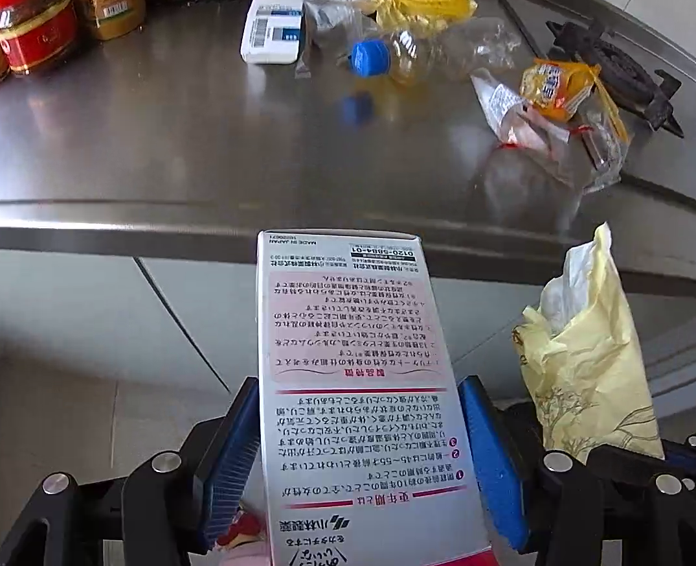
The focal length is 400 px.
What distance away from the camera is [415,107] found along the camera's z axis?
0.300 meters

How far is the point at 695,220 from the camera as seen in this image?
0.317 metres

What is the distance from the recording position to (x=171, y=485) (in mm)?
68

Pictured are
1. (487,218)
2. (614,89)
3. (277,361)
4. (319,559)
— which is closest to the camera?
(319,559)

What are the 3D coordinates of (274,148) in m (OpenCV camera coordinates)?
(-0.050, -0.091, 0.257)

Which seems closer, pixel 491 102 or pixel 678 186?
pixel 491 102

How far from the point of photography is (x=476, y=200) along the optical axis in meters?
0.263

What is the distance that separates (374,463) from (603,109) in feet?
1.166

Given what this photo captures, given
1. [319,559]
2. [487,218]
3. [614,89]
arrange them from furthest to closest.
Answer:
[614,89] → [487,218] → [319,559]

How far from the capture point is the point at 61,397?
855 mm

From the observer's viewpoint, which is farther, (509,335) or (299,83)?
(509,335)

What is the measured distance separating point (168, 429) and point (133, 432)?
3.96 inches

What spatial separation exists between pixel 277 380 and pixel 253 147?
0.660ft

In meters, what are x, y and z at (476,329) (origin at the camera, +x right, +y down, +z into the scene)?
(0.152, 0.055, 0.455)

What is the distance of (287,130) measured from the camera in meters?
0.267

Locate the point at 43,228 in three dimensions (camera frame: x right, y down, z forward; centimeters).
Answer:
(-20.5, -3.6, 20.8)

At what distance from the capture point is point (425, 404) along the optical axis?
0.101 metres

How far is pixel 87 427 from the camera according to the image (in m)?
0.840

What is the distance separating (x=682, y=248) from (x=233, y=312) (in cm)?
47.2

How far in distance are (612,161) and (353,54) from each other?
0.242m

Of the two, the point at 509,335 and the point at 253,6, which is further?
the point at 509,335

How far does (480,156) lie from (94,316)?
0.483 m

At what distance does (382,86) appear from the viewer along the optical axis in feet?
1.006
